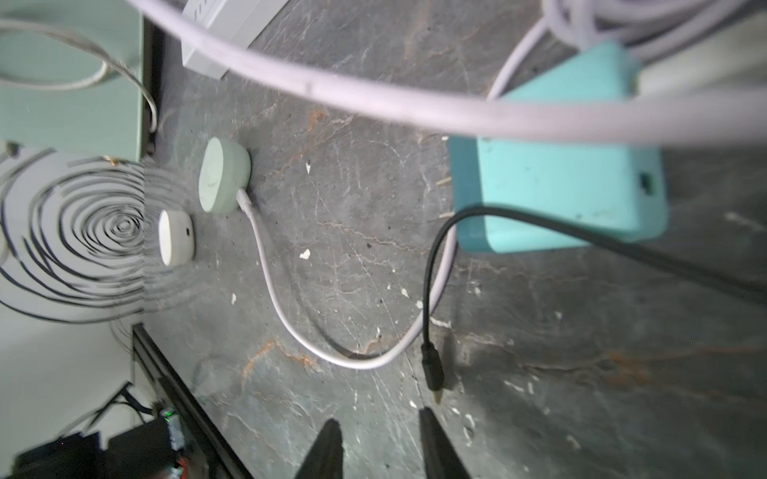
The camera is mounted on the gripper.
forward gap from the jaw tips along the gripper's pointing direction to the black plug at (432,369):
18 mm.
